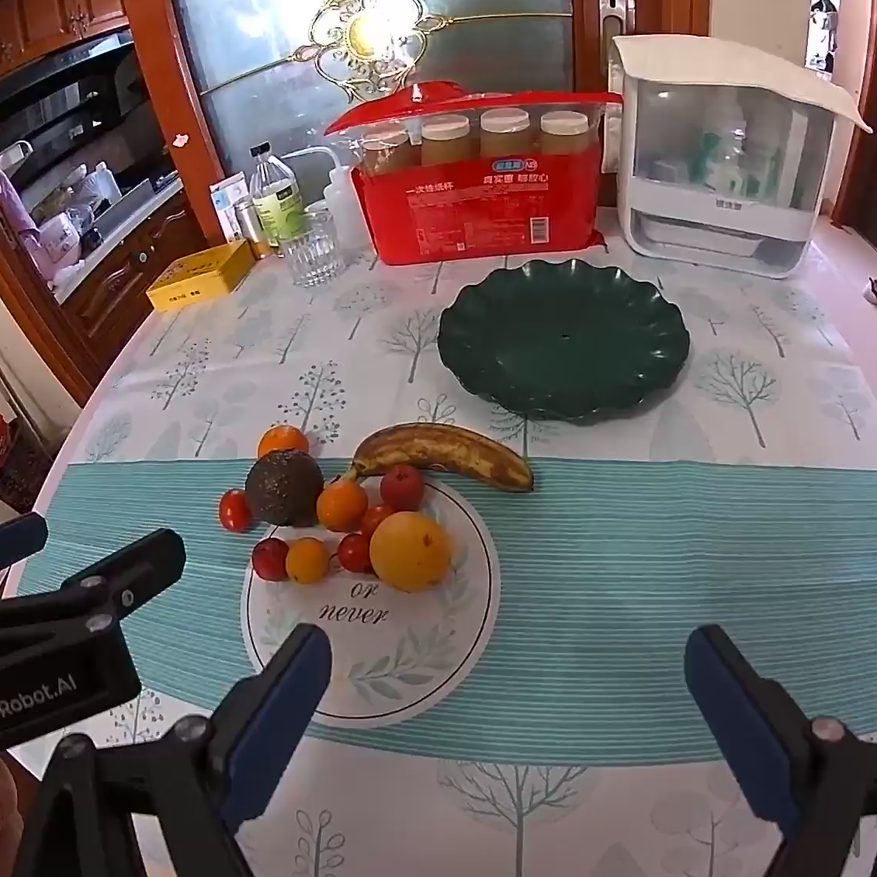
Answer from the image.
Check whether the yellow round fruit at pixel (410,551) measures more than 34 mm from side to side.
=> yep
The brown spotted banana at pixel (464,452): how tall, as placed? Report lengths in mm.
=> 33 mm
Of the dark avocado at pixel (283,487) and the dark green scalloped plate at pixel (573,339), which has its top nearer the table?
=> the dark green scalloped plate
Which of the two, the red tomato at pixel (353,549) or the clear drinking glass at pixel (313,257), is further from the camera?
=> the clear drinking glass
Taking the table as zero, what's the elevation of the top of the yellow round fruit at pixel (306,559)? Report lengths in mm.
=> 29 mm
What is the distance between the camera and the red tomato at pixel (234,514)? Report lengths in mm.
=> 345 mm
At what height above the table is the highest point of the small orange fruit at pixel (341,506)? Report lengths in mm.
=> 35 mm
